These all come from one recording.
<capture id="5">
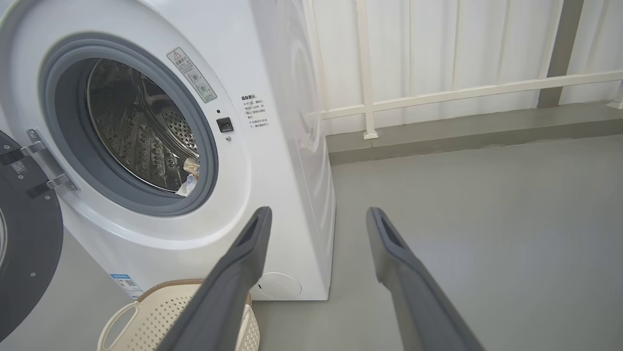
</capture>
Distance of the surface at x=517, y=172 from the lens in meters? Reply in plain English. 0.88 m, roughly.
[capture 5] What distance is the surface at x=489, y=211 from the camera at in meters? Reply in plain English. It's about 0.73 m away.
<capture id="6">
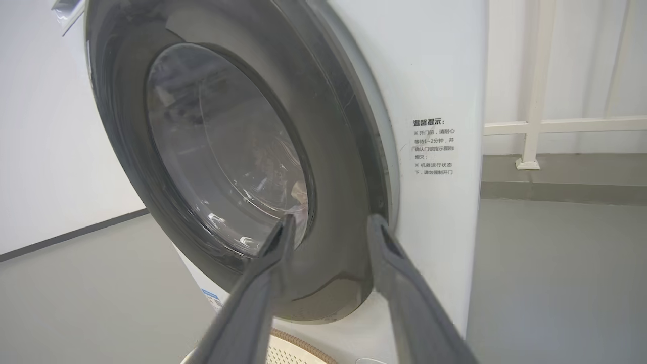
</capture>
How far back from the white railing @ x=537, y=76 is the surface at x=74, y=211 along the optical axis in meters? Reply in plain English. Roughly 0.71 m.
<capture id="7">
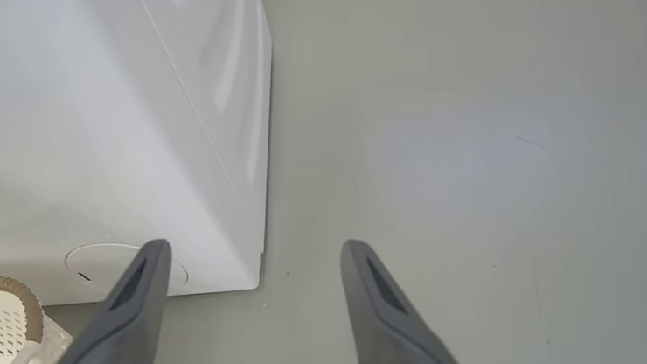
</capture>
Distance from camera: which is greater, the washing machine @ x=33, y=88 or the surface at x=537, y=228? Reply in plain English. the surface at x=537, y=228
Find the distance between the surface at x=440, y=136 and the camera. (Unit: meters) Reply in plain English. Somewhere near 0.51 m.
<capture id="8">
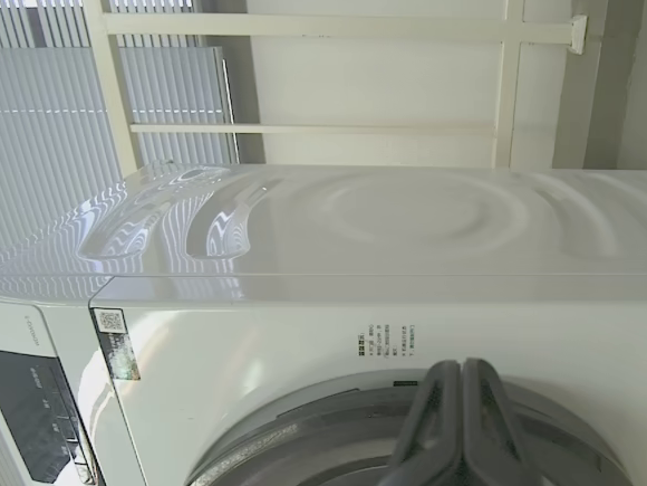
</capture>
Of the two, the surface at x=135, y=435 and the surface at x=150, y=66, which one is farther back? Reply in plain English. The surface at x=150, y=66 is farther.
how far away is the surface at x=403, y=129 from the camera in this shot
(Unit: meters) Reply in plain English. Maybe 1.18 m.
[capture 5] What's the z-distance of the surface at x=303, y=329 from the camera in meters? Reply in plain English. That's 0.53 m.
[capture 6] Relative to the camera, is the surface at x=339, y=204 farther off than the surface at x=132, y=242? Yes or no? no
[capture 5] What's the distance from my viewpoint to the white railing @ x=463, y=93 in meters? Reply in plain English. Looks like 1.06 m.
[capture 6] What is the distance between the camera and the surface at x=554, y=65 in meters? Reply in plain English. I'd estimate 0.73 m.
